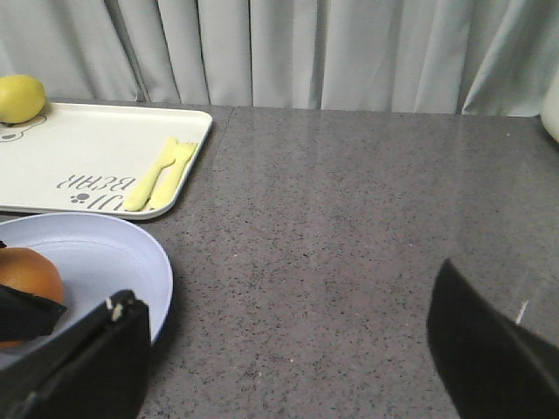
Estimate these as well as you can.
Q1. When you look at this photo, can you tell me which of the two, the plate @ x=106, y=253 or the tray @ x=88, y=148, is positioned farther away from the camera that took it?
A1. tray

Q2. Is it the case that pixel x=251, y=267 is closer to the camera than pixel x=333, y=58? Yes or no?
A2. Yes

Q3. Pixel x=482, y=393 is how far from the camera? (Unit: metres) Leave out the unit.
A3. 0.089

Q4. What's the range from the camera to pixel x=187, y=256? (Unit: metres) Leave out the unit.
A4. 0.408

Q5. I'd like to know the distance between the plate @ x=106, y=253 and the tray @ x=88, y=148. (Unit: metres) Leave out the unit.
A5. 0.229

Q6. Of pixel x=182, y=216 and pixel x=417, y=363, is the latter farther from the camera? Yes or no?
A6. No

Q7. depth of pixel x=143, y=55
(Unit: metres) Leave out the unit.
A7. 0.665

